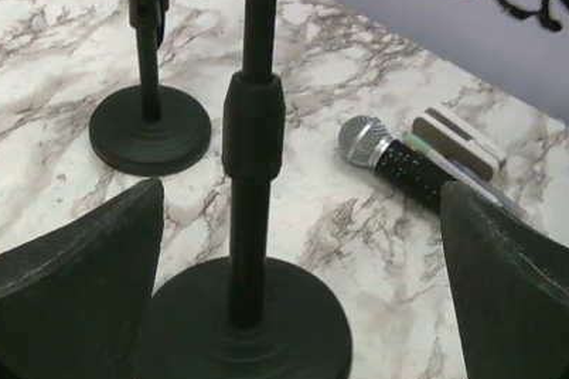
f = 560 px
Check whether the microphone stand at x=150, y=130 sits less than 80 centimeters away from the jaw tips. yes
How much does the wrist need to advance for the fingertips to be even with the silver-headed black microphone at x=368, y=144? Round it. 25 centimeters
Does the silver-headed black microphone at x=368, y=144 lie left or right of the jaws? right
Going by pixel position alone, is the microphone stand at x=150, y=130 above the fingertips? yes
